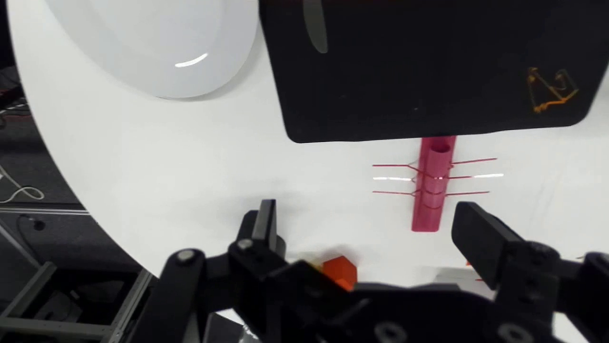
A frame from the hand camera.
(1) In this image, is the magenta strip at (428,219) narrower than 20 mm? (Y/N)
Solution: N
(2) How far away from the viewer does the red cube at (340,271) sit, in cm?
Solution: 61.2 cm
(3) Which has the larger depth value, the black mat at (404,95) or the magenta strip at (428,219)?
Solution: the magenta strip
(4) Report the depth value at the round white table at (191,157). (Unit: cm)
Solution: 51.9 cm
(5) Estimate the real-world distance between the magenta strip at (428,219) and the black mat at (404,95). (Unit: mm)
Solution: 207 mm
